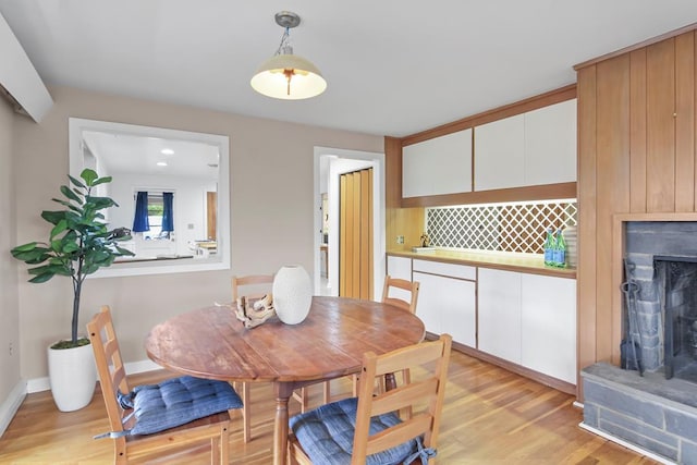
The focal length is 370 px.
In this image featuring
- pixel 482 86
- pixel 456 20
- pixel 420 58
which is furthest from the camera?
pixel 482 86

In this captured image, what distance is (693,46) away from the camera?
1965 mm

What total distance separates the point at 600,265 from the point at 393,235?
7.62 ft

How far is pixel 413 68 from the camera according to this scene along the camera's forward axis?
243 cm

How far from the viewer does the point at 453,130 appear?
3734 millimetres

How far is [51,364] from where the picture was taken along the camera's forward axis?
8.00 ft

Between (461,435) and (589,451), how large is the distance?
0.67m

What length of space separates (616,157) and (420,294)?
2180 millimetres

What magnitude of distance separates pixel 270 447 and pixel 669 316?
7.83ft

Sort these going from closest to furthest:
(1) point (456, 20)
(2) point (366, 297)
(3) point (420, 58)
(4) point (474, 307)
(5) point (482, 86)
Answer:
1. (1) point (456, 20)
2. (3) point (420, 58)
3. (5) point (482, 86)
4. (4) point (474, 307)
5. (2) point (366, 297)

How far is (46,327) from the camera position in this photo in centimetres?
273

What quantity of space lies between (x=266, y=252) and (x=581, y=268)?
262cm

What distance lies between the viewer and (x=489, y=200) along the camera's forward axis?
11.0 feet

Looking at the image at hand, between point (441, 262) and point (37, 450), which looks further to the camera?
point (441, 262)

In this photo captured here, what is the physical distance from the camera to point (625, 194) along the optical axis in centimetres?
224

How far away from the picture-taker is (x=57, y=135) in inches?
108

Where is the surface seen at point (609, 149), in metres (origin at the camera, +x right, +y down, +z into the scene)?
(1.64, -0.52, 2.32)

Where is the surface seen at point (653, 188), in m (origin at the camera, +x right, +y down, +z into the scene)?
(1.76, -0.25, 2.12)

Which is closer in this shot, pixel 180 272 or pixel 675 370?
pixel 675 370

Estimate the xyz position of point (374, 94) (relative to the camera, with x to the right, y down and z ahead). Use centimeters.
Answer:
(20, -109, 291)

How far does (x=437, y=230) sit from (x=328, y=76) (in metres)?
2.53

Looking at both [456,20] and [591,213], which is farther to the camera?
[591,213]

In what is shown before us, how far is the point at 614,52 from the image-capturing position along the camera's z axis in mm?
2215
